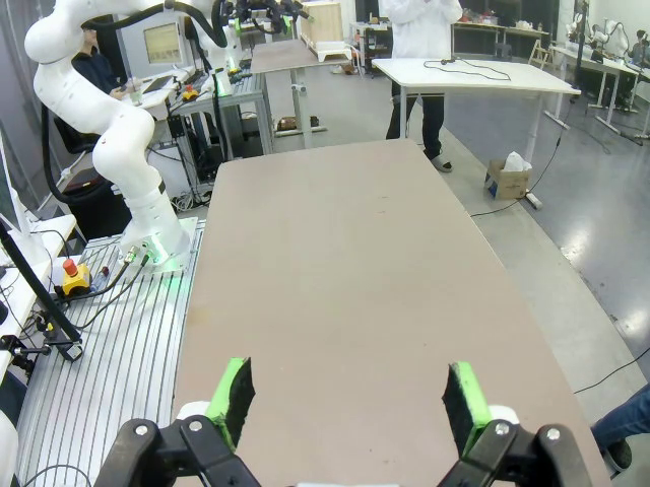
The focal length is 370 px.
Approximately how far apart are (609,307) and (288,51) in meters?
2.755

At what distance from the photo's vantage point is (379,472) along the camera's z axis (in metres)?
0.402

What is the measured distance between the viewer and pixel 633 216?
2.093 meters

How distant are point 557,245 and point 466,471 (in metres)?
2.389

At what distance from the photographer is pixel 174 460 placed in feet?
0.276

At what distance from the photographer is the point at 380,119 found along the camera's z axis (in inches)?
146.25

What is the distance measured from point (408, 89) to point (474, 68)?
65.0 centimetres

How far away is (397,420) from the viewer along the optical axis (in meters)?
0.454

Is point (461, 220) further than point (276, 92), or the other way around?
point (276, 92)

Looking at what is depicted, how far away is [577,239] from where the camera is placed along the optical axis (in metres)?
1.977

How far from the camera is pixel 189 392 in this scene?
0.511m

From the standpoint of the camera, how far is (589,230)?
2.024 m

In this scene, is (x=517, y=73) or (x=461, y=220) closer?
(x=461, y=220)

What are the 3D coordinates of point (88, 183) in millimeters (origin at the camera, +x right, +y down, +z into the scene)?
(-1560, -485, 2043)

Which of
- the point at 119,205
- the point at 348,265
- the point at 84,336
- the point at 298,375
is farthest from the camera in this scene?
the point at 119,205

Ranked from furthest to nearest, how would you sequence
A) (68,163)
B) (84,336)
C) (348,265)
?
(68,163) → (84,336) → (348,265)

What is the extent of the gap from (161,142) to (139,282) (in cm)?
191.5

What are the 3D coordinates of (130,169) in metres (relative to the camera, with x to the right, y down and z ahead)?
(-0.451, -0.202, 0.756)

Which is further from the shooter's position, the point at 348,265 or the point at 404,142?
the point at 404,142

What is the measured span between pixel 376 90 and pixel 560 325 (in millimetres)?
3984

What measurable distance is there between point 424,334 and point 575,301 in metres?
1.598

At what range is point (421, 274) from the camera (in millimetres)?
652

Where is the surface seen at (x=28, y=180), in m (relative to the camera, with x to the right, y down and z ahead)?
(-3.512, -0.906, 3.260)
